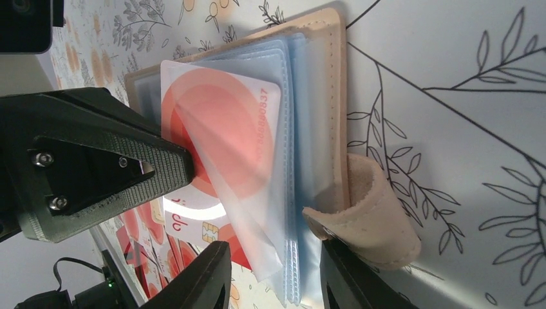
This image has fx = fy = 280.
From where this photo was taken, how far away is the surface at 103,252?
54.4 centimeters.
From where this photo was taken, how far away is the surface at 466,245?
6.6 centimeters.
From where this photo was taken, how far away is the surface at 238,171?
10.4 centimeters.
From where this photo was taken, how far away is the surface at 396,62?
6.8 centimeters.
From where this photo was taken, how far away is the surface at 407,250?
7.3 centimeters.
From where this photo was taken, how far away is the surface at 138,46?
19.1 centimeters.
